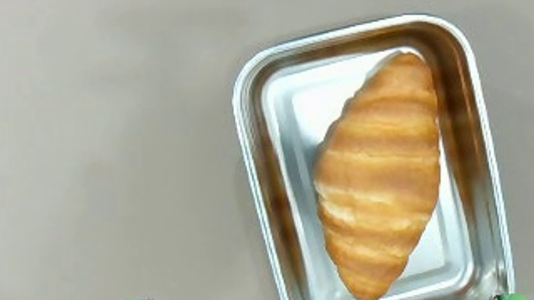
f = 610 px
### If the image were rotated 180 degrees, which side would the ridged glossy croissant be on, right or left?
left

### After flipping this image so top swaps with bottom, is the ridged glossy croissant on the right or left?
right

